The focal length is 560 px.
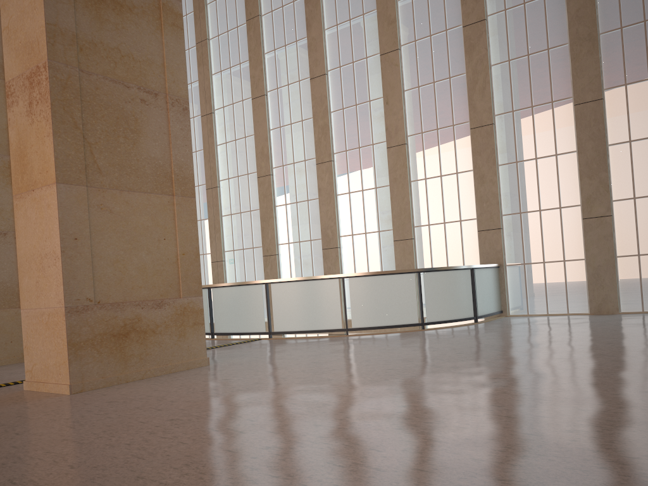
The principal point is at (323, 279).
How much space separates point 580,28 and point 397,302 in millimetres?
10108

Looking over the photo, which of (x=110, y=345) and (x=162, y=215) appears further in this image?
(x=162, y=215)

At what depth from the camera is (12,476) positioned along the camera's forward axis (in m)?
5.05

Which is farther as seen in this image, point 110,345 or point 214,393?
point 110,345

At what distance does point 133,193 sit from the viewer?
34.6 feet

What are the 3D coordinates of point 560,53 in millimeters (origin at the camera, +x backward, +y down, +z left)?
(-17492, -7067, -7403)

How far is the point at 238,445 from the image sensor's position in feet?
18.1

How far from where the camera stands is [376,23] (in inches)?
837

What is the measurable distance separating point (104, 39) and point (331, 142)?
42.9ft

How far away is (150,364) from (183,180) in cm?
378

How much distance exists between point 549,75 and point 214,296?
1271 cm

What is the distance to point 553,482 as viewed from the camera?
399 centimetres

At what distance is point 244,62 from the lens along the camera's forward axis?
2527 centimetres

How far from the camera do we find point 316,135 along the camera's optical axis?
901 inches

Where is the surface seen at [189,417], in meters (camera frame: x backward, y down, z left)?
(-6.93, 1.70, 1.66)

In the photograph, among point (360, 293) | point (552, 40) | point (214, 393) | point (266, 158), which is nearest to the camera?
point (214, 393)

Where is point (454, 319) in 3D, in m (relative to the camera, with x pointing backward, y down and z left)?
(-16.37, 1.17, -3.80)

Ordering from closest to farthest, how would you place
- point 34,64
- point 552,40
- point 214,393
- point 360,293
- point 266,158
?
point 214,393 < point 34,64 < point 360,293 < point 552,40 < point 266,158

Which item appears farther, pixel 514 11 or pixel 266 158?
pixel 266 158

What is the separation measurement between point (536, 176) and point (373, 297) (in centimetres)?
698

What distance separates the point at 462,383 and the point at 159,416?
4.11 metres

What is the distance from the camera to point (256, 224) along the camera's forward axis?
2520cm

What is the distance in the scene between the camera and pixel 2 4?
10147 millimetres
